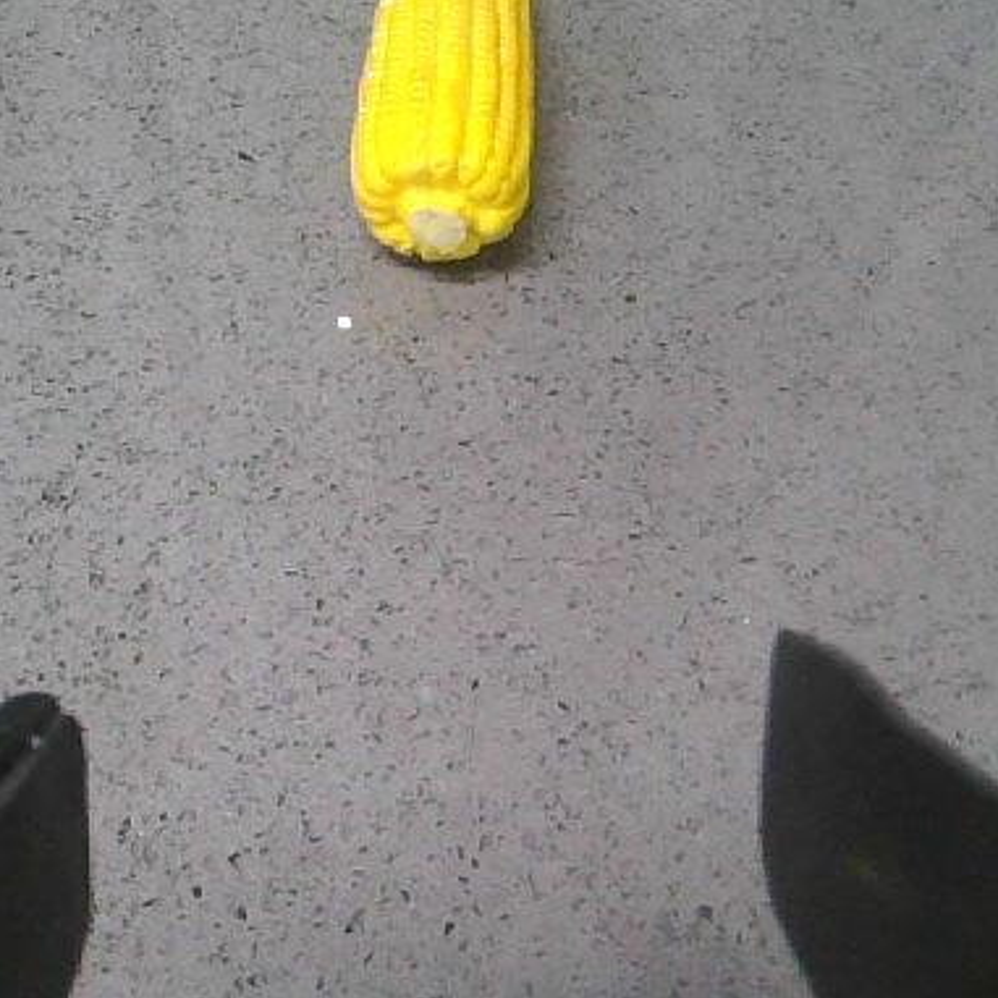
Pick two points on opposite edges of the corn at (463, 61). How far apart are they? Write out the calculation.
True size: about 4.9 cm
Endpoints: (367, 57), (532, 65)
Size in pixels = sqrt((532 - 367)^2 + (65 - 57)^2) = 165 px
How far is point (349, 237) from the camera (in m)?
0.382
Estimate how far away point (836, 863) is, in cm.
10.1
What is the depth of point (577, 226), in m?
0.388
